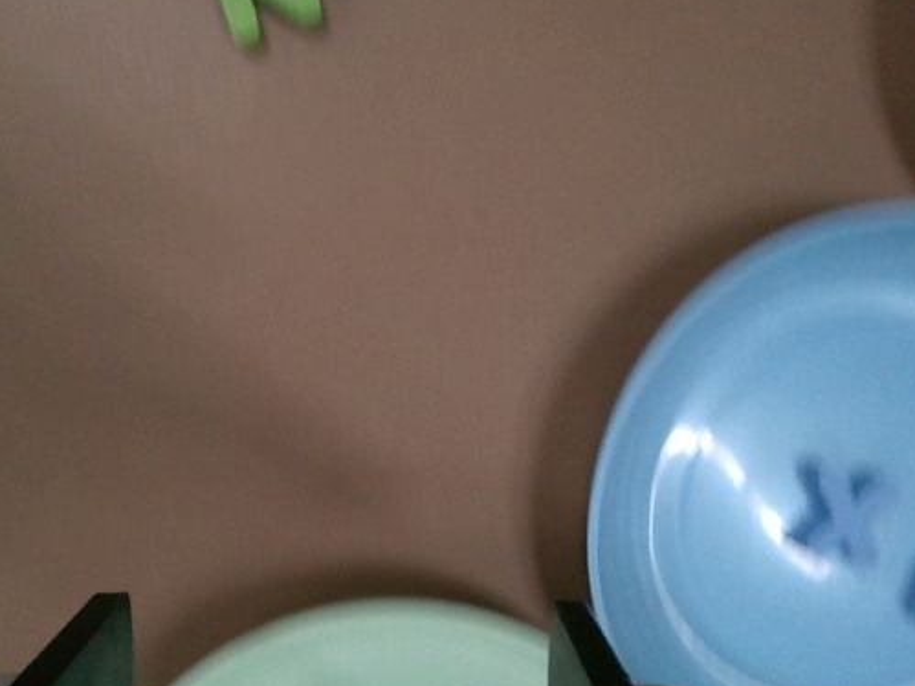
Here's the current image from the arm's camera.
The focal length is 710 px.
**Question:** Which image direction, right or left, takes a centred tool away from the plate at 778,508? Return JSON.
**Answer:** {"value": "left"}

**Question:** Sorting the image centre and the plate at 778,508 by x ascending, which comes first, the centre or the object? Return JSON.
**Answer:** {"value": "the centre"}

